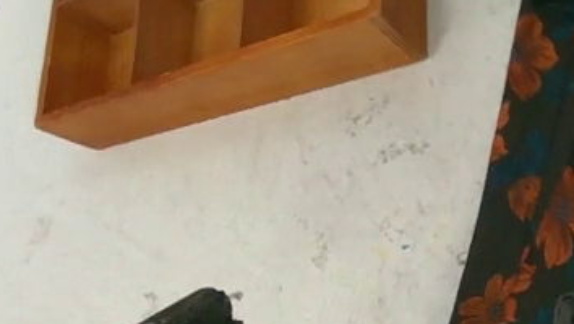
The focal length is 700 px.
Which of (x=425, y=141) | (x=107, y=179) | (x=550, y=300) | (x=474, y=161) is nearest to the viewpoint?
(x=550, y=300)

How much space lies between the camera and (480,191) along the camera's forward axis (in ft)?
1.042

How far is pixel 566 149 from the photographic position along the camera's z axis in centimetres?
29.0

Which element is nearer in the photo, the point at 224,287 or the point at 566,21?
the point at 566,21

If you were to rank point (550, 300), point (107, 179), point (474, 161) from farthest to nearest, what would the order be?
1. point (107, 179)
2. point (474, 161)
3. point (550, 300)

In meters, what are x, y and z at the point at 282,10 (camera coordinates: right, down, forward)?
(0.000, -0.087, 0.423)

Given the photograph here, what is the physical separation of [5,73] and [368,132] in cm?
38.7

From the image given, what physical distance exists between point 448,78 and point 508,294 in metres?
0.116

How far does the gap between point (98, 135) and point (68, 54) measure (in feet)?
0.202

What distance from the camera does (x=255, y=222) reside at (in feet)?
1.331

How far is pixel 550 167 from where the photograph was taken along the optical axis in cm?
29.4

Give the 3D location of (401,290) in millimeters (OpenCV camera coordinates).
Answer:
(55, 62, 330)

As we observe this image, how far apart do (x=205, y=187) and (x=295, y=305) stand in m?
0.107

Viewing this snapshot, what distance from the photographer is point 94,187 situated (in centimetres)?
51.4

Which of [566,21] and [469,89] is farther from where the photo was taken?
[469,89]

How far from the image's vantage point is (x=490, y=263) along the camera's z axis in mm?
299

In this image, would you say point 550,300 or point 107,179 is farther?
point 107,179

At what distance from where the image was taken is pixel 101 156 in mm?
519

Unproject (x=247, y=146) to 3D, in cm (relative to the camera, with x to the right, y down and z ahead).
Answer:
(-2.1, -0.8, 42.7)

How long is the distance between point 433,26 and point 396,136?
0.200 ft

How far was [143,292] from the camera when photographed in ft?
1.475

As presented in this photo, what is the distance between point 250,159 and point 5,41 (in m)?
0.332

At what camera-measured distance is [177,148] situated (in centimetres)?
46.8
